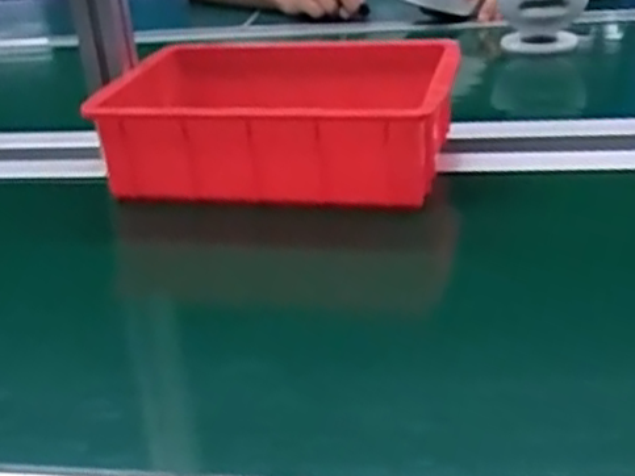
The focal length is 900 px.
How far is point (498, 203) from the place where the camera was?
1149 mm

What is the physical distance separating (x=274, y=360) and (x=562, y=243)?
0.421 m

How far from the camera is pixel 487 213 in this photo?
114.8 centimetres

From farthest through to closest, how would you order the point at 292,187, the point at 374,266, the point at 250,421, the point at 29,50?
the point at 29,50 → the point at 250,421 → the point at 374,266 → the point at 292,187

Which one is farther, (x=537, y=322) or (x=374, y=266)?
(x=537, y=322)

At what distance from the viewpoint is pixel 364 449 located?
110.8cm

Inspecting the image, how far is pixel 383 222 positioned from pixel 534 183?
0.930 ft

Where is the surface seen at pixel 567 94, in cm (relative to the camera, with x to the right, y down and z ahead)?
(31.4, -18.1, 113.0)

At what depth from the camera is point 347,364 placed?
1041 millimetres

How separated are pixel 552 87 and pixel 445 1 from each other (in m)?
0.202

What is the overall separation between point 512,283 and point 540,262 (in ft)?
0.172

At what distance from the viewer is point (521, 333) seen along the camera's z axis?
1184 millimetres

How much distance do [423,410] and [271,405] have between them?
0.640ft

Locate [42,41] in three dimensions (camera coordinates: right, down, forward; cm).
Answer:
(-43.9, -31.4, 142.4)

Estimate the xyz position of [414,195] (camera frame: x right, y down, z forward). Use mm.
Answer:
(76, -33, 696)

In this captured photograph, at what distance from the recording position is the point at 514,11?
105.7cm

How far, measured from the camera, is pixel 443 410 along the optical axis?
44.51 inches

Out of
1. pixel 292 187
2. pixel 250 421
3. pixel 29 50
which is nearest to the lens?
pixel 292 187

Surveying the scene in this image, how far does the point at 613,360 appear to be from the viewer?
4.011ft

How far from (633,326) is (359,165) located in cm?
70.2

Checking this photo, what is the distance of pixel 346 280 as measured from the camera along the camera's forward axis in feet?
3.294

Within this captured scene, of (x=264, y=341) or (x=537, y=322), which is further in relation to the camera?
(x=537, y=322)

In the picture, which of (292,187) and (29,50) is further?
(29,50)
